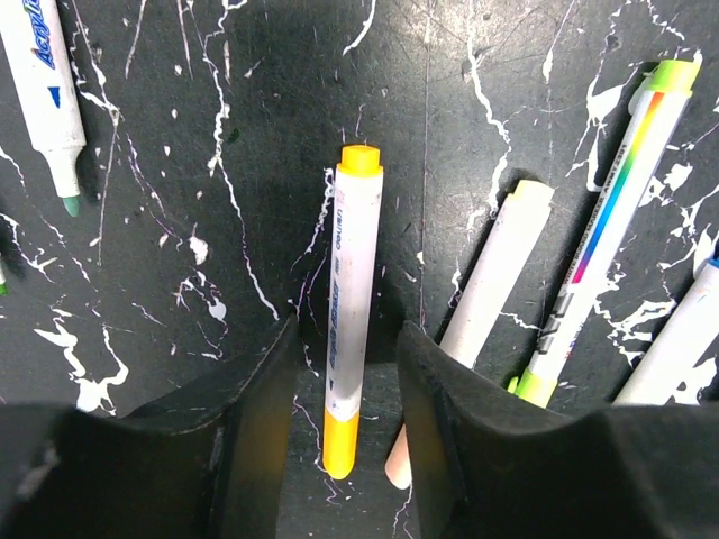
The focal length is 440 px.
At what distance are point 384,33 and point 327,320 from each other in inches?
3.44

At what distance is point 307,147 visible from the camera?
124 millimetres

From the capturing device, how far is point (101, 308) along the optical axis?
0.14 m

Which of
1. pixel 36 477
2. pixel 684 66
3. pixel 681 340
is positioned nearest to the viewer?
pixel 36 477

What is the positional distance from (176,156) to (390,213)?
6.4 centimetres

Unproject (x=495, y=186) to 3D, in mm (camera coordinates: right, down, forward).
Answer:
(43, -25, 130)

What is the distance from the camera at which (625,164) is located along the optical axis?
0.12 metres

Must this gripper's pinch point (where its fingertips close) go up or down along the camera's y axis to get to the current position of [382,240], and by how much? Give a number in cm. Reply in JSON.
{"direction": "up", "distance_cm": 2.9}

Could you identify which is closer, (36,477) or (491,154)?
(36,477)

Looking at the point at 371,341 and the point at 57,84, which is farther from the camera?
the point at 371,341

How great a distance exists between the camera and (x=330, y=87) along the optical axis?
11.7 centimetres

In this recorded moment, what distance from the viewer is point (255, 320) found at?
14.8 centimetres

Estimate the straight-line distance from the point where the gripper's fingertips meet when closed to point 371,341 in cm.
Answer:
1.1

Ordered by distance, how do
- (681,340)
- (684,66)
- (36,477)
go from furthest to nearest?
1. (681,340)
2. (684,66)
3. (36,477)

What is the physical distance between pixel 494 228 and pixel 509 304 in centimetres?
3.0

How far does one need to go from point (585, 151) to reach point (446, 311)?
0.06 m

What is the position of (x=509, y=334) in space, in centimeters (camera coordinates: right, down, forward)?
(5.5, 2.1, 15.2)

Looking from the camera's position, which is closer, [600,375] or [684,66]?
[684,66]

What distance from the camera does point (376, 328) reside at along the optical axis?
0.15m

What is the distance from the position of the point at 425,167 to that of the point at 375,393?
0.08m

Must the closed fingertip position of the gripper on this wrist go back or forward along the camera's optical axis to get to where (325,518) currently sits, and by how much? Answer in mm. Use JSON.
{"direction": "forward", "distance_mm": 44}

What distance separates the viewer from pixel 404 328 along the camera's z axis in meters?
0.13

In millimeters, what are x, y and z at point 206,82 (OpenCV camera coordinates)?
(-39, -50, 116)

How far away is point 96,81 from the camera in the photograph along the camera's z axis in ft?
0.38

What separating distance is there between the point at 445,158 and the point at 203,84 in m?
0.07

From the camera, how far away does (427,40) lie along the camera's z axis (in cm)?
11.3

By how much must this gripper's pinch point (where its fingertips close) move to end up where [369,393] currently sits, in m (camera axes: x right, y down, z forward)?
(0.008, 0.026, 0.013)
